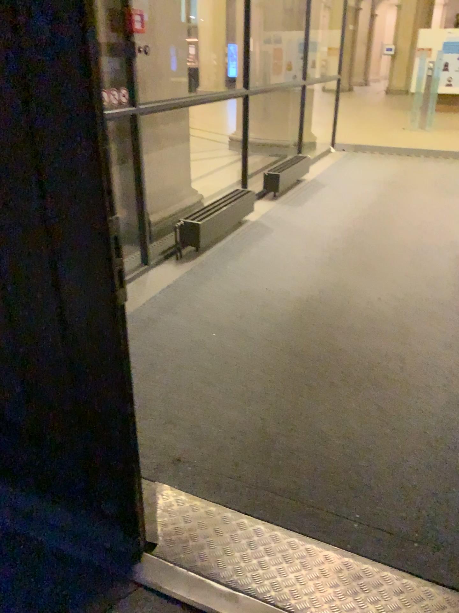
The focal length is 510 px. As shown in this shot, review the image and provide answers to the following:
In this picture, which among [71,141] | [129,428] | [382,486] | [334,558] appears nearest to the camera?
[71,141]

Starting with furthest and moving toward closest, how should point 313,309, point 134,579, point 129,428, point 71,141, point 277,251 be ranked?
point 277,251 > point 313,309 > point 134,579 > point 129,428 > point 71,141

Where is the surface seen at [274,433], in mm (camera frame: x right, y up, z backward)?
(201, -578, -2201)

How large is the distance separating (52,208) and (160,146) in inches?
140

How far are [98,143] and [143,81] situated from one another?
11.5 ft

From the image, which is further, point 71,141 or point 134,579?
point 134,579

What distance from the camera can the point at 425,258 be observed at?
158 inches

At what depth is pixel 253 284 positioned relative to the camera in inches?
141

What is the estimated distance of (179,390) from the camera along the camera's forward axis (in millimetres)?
2477

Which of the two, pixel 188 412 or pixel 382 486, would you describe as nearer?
pixel 382 486

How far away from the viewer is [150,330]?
298 cm

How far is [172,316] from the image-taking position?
3152 millimetres

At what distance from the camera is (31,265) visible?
4.06 feet

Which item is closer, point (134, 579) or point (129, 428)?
point (129, 428)

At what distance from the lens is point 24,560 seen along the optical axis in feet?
5.19

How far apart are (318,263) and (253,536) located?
2.56 meters

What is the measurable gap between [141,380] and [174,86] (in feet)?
9.53

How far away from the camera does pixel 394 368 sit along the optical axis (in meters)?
2.65

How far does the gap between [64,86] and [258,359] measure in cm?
194

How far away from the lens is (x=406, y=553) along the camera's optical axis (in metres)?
1.66

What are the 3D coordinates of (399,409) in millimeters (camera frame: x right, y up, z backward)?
(792, -508, -2354)

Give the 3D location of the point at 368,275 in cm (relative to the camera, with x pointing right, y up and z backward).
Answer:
(103, 18, -374)

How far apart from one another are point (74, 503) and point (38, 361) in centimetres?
54
